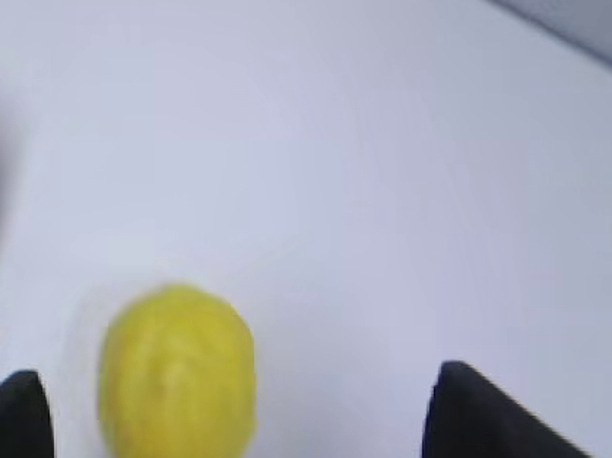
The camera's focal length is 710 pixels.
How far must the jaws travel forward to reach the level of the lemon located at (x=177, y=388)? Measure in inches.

4.0 in

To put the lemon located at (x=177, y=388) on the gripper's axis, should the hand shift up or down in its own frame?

down

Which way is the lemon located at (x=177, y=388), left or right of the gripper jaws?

left

